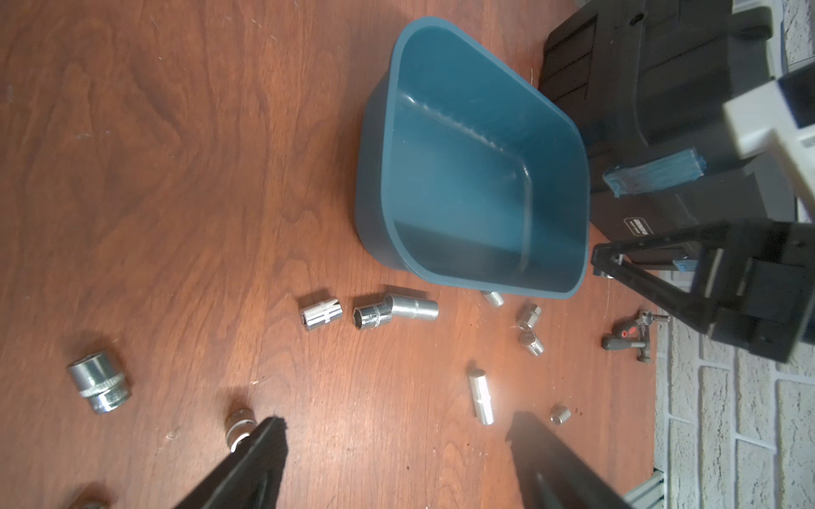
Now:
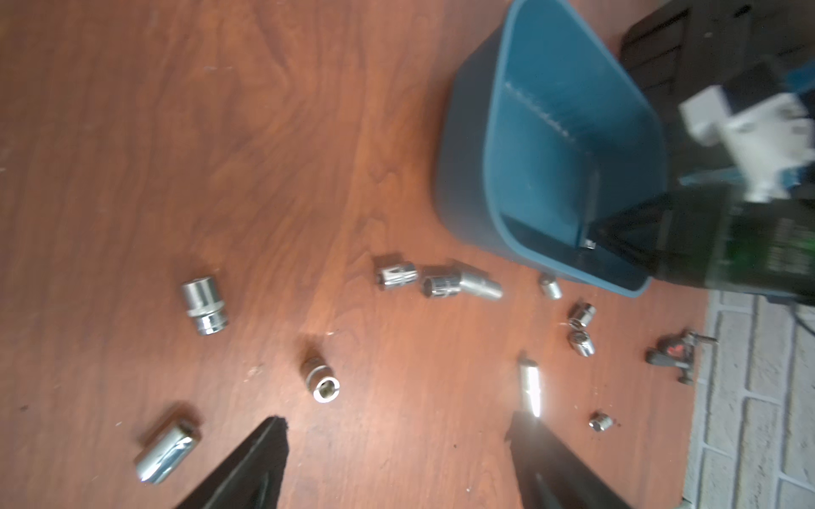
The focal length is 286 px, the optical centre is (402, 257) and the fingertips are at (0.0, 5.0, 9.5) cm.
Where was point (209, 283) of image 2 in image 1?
[100, 359]
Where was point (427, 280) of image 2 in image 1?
[356, 312]
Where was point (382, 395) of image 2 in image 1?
[321, 433]
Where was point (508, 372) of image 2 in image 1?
[458, 385]
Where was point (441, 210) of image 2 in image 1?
[364, 241]
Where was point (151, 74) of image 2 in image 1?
[13, 151]
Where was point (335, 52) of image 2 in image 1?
[230, 100]
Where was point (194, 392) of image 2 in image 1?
[101, 471]
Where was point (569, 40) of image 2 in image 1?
[471, 63]
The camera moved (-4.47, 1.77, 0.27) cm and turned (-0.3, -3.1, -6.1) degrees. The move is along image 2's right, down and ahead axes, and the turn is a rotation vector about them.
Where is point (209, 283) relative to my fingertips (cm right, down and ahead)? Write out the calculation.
Same point in image 1: (100, 359)
Lens distortion: small
With the camera's turn undone = (100, 359) rotated by (0.3, 3.1, 6.1) degrees = (123, 322)
Disparity in x = 123 - 209 = -86 px
Pixels from centre = 123 - 402 = -279 px
Depth = (focal length * move right - pixels from centre * move ahead) / disparity = (286 * (-4.47) - (-279) * 0.27) / (-86) = (-1278.42 - (-75.33)) / (-86) = -1203.09 / (-86) = 14.0 cm
Right of the camera = (x - centre x) * depth / focal length = (209 - 402) * 14.0 / 286 = -9.4 cm
Down from the camera = (y - centre y) * depth / focal length = (283 - 257) * 14.0 / 286 = 1.3 cm
From the fingertips = (right, down, depth) - fingertips = (-9.4, 1.3, 14.0) - (0.0, 5.0, 9.5) = (-9.4, -3.7, 4.5) cm
Between the fingers? no
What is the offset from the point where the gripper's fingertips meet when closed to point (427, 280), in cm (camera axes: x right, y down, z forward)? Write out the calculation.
Same point in image 1: (356, 312)
Lens distortion: small
With the camera's turn undone = (356, 312) rotated by (0.3, 3.1, 6.1) degrees = (366, 306)
Disparity in x = 366 - 427 = -61 px
Pixels from centre = 366 - 402 = -36 px
Depth = (focal length * move right - pixels from centre * move ahead) / disparity = (286 * (-4.47) - (-36) * 0.27) / (-61) = (-1278.42 - (-9.72)) / (-61) = -1268.7 / (-61) = 20.8 cm
Right of the camera = (x - centre x) * depth / focal length = (427 - 402) * 20.8 / 286 = 1.8 cm
Down from the camera = (y - centre y) * depth / focal length = (280 - 257) * 20.8 / 286 = 1.7 cm
From the fingertips = (right, down, depth) - fingertips = (1.8, 1.7, 20.8) - (0.0, 5.0, 9.5) = (1.8, -3.3, 11.3) cm
Between the fingers? no
